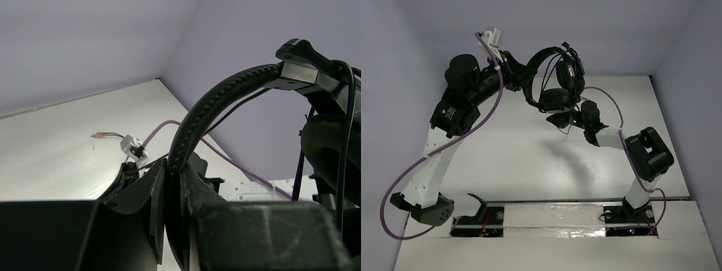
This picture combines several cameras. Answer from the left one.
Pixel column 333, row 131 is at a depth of 14.2 centimeters.
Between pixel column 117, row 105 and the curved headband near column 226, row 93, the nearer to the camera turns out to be the curved headband near column 226, row 93.
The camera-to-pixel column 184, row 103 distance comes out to 99.7 centimeters.
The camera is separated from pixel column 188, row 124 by 12.0 centimeters.
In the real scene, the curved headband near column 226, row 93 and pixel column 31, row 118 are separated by 69.9 centimeters, point to point.
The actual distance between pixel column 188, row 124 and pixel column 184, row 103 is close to 89.0 centimeters.
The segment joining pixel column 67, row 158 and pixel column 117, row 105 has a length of 27.7 centimeters.
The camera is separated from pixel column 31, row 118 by 64.0 centimeters.
